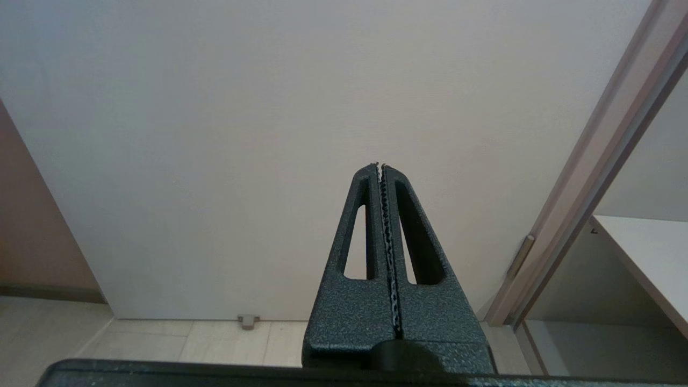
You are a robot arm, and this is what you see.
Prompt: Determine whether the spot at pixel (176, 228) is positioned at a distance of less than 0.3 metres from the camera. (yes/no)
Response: No.

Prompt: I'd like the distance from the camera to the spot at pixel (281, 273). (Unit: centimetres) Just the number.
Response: 77.2

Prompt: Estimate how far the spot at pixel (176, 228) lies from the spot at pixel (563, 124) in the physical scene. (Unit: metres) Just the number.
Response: 0.729

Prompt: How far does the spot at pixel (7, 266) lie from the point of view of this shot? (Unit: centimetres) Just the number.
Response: 84.7

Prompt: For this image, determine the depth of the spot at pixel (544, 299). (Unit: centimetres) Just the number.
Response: 77.3

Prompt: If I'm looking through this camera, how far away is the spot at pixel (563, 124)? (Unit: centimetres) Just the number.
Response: 54.7

